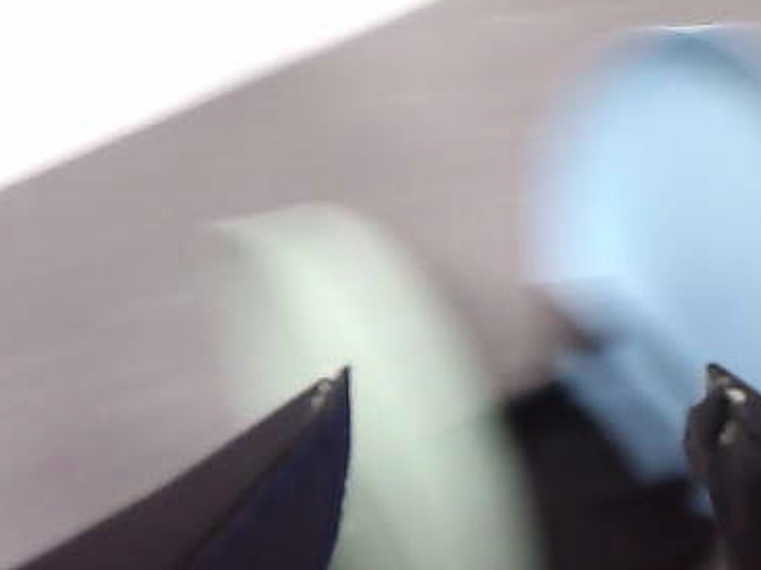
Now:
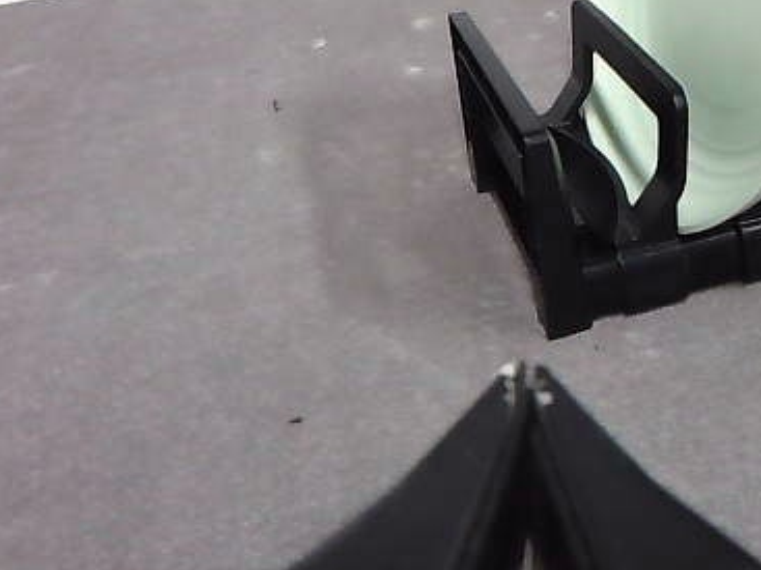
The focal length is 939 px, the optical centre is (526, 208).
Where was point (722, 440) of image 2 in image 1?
out of view
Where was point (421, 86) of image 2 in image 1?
[115, 434]
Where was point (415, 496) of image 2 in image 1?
on the gripper
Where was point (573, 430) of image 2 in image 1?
on the gripper
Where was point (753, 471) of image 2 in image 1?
out of view
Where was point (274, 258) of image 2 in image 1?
out of view
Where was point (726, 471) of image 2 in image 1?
out of view
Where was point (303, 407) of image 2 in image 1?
out of view
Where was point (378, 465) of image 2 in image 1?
out of view
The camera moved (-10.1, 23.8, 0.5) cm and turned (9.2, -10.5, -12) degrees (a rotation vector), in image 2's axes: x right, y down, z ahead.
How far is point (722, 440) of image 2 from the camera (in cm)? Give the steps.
In image 1: out of view, so can't triangulate
Depth by eye ≈ 28.4 cm
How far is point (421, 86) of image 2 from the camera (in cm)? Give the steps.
In image 1: (115, 434)
Lens distortion: small
Corrected for the turn = (115, 434) rotated by (-9.2, 10.5, 12) degrees = (241, 507)
Parallax in y = 507 - 86 = 421 px
Pixels from centre = 507 - 208 = 299 px
Depth = (focal length × move down - pixels from centre × move ahead) / parallax = (939 × 23.8 - 299 × 0.5) / 421 = (22348.2 - 149.5) / 421 = 22198.7 / 421 = 52.7 cm
